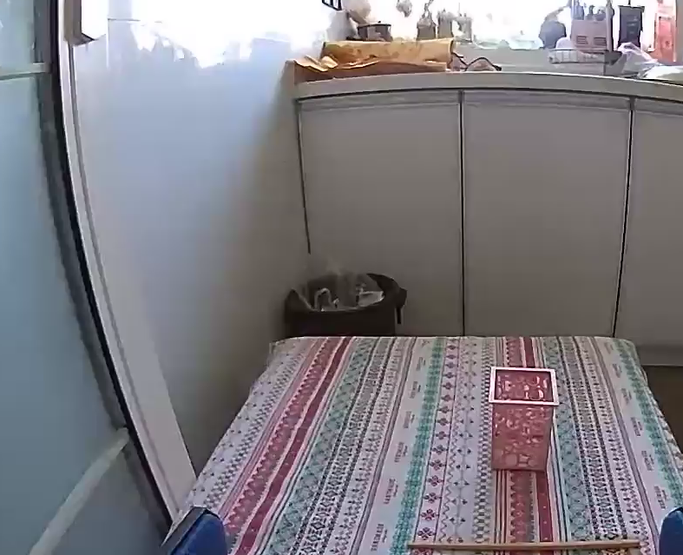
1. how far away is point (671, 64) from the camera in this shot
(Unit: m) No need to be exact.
1.33 m
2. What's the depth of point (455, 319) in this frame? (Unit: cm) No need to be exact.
137 cm
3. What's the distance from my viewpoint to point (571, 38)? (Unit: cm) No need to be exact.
150 cm
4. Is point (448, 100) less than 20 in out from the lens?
no
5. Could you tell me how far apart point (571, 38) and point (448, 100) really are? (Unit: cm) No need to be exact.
67 cm
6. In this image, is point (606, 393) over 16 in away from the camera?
yes
